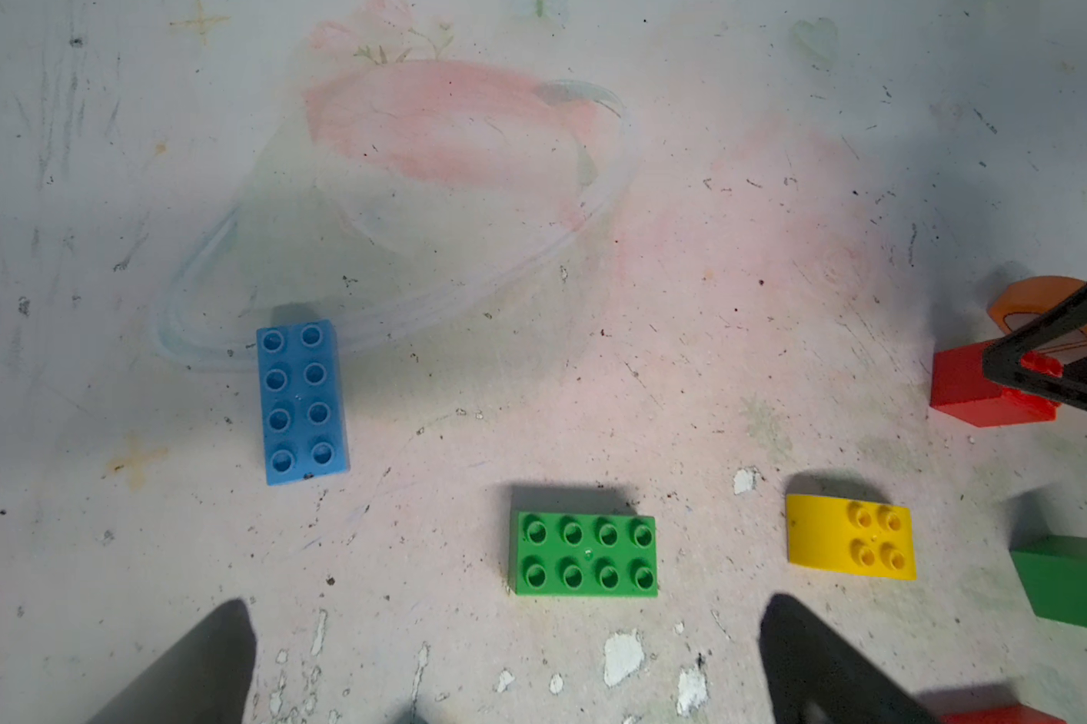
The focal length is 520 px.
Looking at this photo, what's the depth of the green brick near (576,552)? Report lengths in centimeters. Maybe 22.4 cm.
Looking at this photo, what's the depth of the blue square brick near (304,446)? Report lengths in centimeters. Maybe 21.8 cm.
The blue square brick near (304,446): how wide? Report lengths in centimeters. Around 3.4 cm, I'd say.
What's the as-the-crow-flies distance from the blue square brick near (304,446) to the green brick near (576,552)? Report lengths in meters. 0.124 m or so.
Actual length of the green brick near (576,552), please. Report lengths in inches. Roughly 2.5 in at its longest.
